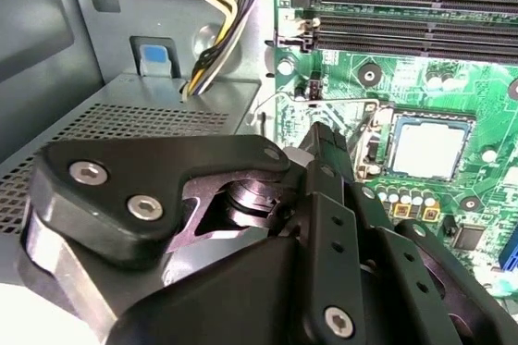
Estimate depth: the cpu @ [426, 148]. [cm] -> It's roughly 20.4 centimetres from the lens.
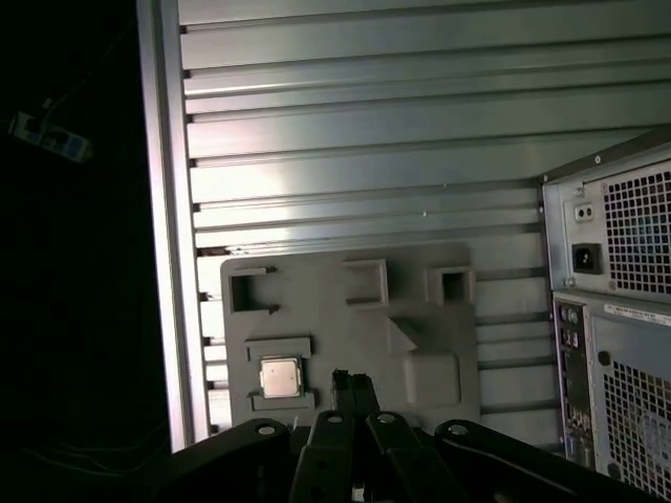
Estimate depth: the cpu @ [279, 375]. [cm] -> It's roughly 35.0 centimetres from the lens.
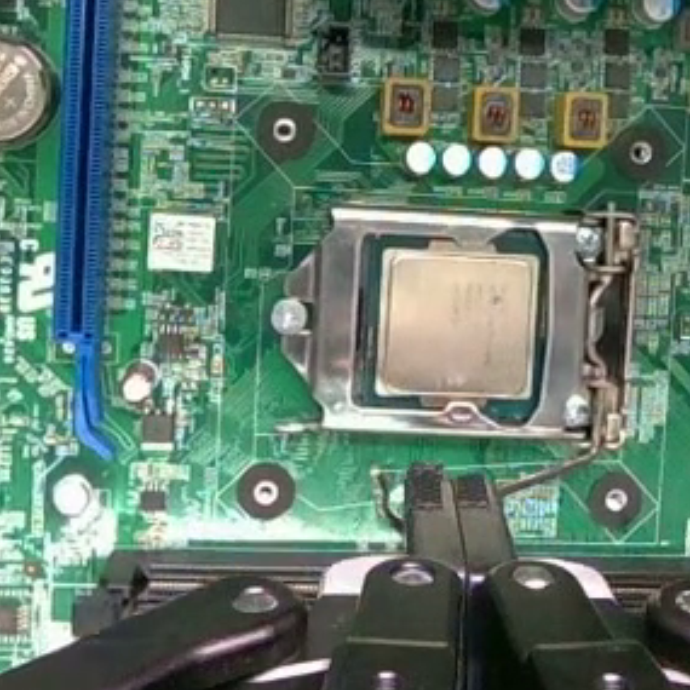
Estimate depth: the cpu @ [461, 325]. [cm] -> It's roughly 19.7 centimetres from the lens.
